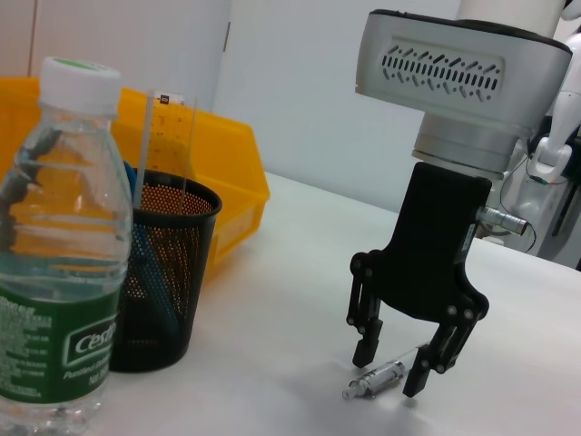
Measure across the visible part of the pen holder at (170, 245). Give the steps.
Physical size ≈ 12.4 cm
Edge pixels: (139, 370), (184, 180)
Size in the image = √((184 − 139)² + (370 − 180)²) = 195 px
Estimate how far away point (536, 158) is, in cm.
178.5
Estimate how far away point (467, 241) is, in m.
0.306
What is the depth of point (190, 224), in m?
0.310
